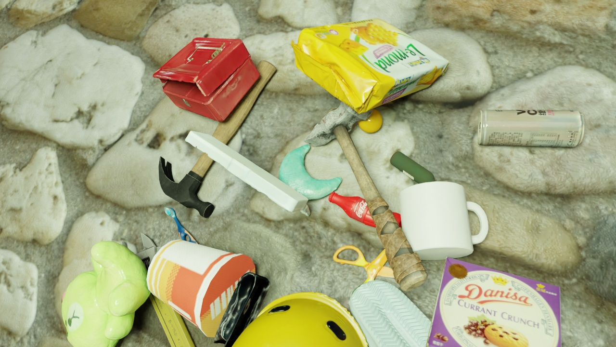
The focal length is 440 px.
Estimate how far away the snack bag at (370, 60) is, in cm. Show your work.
Edges: (291, 44), (448, 63)
True span ≈ 24.7 cm
Span in the image = sqrt((448 - 291)^2 + (63 - 44)^2) = 158 px
Distance = focal length * true span / span in the image = 440 * 24.7 / 158 = 68.8 cm
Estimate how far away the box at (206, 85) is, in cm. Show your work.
Edges: (173, 104), (243, 43)
True span ≈ 16.7 cm
Span in the image = sqrt((243 - 173)^2 + (104 - 43)^2) = 93 px
Distance = focal length * true span / span in the image = 440 * 16.7 / 93 = 79.0 cm
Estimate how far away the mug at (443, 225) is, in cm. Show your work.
Edges: (401, 221), (488, 221)
True span ≈ 12.3 cm
Span in the image = 488 - 401 = 87 px
Distance = focal length * true span / span in the image = 440 * 12.3 / 87 = 62.2 cm
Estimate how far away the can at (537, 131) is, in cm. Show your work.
Edges: (478, 127), (583, 129)
True span ≈ 15.5 cm
Span in the image = sqrt((583 - 478)^2 + (129 - 127)^2) = 105 px
Distance = focal length * true span / span in the image = 440 * 15.5 / 105 = 65.0 cm
